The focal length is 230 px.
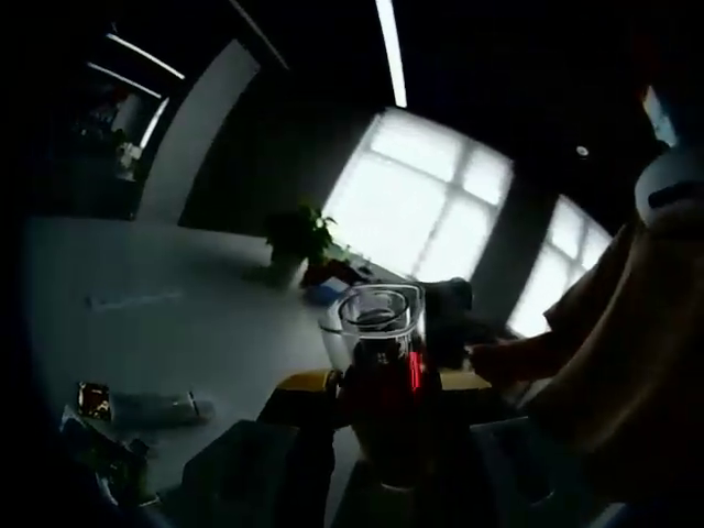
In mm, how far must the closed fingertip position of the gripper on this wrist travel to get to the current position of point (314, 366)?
474

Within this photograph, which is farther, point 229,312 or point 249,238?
point 249,238

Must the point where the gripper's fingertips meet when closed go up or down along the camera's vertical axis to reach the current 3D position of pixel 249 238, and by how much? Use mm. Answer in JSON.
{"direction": "up", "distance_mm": 267}

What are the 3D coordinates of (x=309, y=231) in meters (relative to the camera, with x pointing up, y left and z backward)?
(0.173, 0.285, -0.992)

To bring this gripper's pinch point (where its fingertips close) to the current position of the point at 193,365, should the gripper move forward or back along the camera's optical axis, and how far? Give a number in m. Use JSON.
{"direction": "forward", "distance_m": 0.186}

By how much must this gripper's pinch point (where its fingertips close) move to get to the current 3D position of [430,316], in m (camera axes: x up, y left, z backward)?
(0.008, -0.055, -0.088)

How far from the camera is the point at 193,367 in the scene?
306mm

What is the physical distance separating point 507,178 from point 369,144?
1.59m

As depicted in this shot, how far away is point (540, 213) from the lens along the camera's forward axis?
2.08 metres

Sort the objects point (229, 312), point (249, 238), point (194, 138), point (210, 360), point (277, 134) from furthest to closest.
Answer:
point (277, 134), point (194, 138), point (249, 238), point (229, 312), point (210, 360)

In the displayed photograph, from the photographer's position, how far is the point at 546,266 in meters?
2.11

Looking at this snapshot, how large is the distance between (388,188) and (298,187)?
1.03 metres

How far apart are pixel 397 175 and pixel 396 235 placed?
0.65 meters

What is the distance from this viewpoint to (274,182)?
2.46 m

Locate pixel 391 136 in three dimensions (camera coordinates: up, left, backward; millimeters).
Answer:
(1488, -186, -2293)

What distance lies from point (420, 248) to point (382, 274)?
476 millimetres

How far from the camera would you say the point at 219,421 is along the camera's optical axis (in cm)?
24.5

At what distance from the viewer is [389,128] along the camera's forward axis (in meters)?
2.28

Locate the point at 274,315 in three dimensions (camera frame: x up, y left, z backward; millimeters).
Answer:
(-139, 313, -677)

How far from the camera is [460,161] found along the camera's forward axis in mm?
2198

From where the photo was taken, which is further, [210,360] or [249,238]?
[249,238]

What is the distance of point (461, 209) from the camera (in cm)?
224.2

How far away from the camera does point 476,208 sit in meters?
2.21

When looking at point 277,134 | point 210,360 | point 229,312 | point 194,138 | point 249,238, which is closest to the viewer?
point 210,360

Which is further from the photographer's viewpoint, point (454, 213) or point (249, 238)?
point (454, 213)

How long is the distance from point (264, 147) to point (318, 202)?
1.10 metres

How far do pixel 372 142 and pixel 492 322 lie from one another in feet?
7.81
